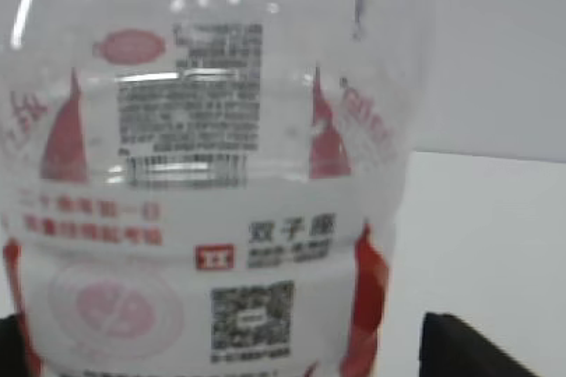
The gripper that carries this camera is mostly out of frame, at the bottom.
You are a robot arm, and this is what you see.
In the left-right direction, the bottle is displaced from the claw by 1 cm to the left.
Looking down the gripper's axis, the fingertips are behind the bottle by 30 cm.
